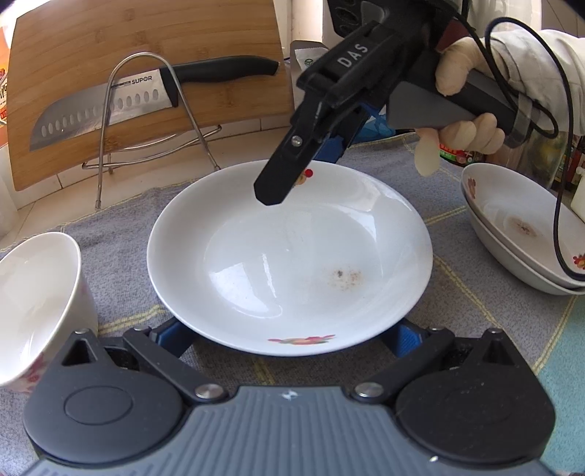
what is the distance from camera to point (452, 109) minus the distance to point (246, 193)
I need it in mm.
-65
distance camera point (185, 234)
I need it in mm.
176
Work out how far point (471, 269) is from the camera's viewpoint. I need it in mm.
190
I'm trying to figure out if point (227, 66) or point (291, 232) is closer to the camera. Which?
point (291, 232)
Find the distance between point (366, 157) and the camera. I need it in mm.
325
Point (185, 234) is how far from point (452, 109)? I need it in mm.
206
